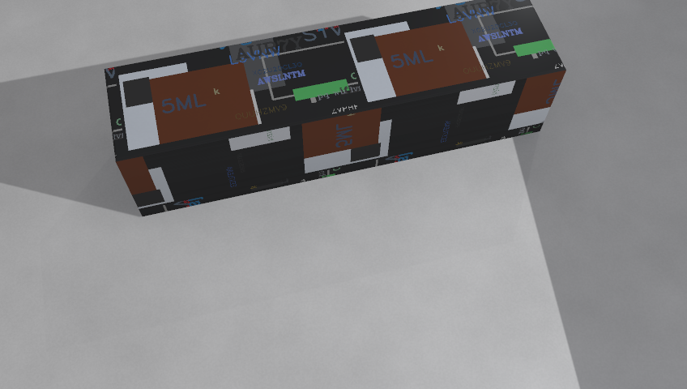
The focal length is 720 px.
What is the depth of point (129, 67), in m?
0.280
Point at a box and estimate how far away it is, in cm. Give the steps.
Location: (329, 101)
Edge pixels: (114, 144), (561, 61)
Apparent size = sqrt((561 - 114)^2 + (144 - 61)^2) = 455 px
Physical size: about 17.3 cm
Depth = focal length * physical size / apparent size = 720 * 17.3 / 455 = 27.4 cm
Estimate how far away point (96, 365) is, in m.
0.266
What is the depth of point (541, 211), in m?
0.300
